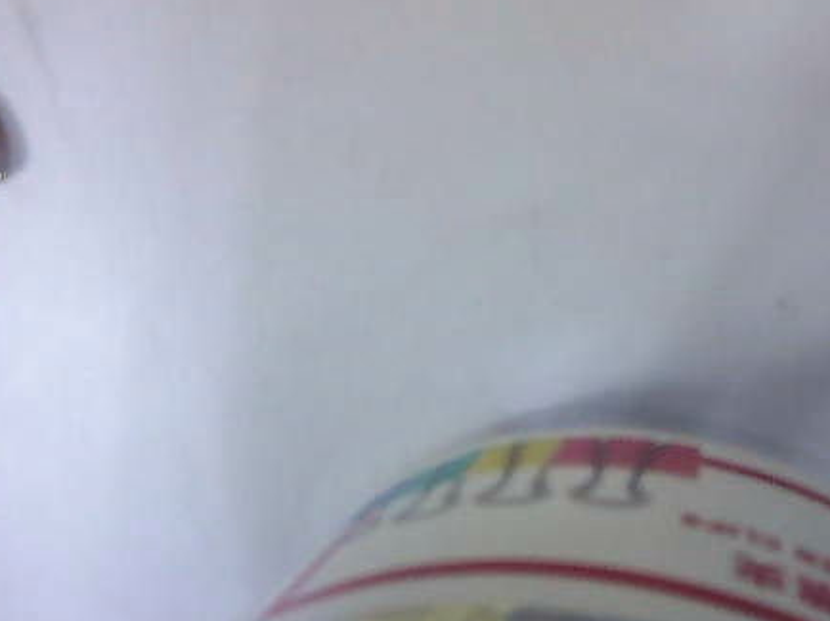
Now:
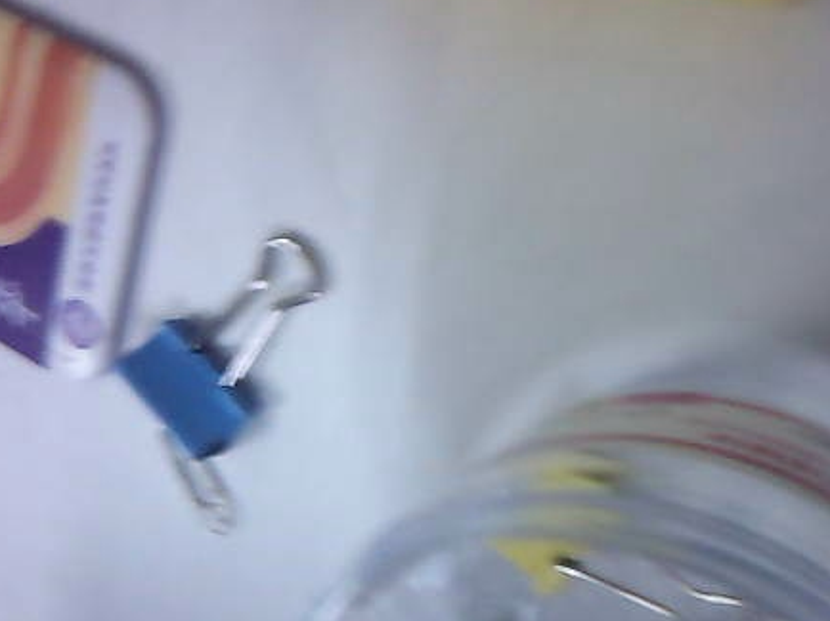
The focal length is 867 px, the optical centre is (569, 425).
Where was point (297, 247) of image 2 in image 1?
out of view
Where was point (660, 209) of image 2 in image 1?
[544, 76]
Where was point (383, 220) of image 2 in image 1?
[99, 61]
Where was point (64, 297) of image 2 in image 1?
out of view
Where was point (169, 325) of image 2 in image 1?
out of view
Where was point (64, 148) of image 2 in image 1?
out of view
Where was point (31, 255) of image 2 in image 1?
out of view
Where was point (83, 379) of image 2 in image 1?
out of view
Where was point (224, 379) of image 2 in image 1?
out of view
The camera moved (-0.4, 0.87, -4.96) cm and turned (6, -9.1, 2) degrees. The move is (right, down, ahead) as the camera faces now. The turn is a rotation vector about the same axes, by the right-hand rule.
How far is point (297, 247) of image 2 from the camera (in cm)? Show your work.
Same point in image 1: out of view, so can't triangulate
Depth by eye: about 16.9 cm
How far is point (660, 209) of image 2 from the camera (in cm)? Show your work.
Same point in image 1: (544, 76)
Lens distortion: small
Corrected for the turn = (544, 76) rotated by (-6, 9.1, -2) degrees = (671, 174)
Disparity in y = 174 - 209 = -35 px
Pixels from centre = 174 - 425 = -251 px
Depth = (focal length * move down - pixels from centre * move ahead) / disparity = (867 * 0.87 - (-251) * (-4.96)) / (-35) = (754.29 - 1244.96) / (-35) = -490.67 / (-35) = 14.0 cm
